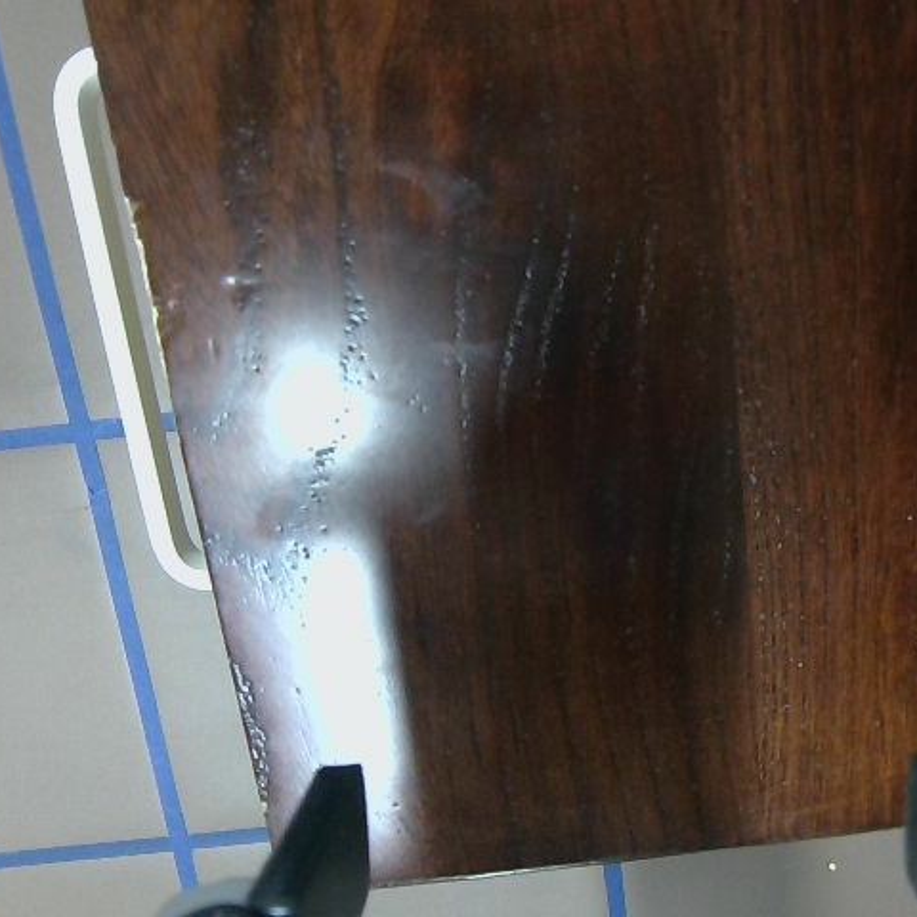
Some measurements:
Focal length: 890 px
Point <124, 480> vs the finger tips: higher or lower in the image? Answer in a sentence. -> In the image, point <124, 480> appears higher than the finger tips.
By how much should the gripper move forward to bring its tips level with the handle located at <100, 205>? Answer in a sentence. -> The axial distance from the jaws to the handle located at <100, 205> is 11.6 centimeters.
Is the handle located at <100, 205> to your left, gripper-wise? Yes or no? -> Yes
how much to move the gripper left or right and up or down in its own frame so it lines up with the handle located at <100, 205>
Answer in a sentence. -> The sideways and vertical offset from the gripper's axis to the handle located at <100, 205> is 15.1 centimeters left and 12.1 centimeters up.
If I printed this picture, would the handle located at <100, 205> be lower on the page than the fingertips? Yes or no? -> No.
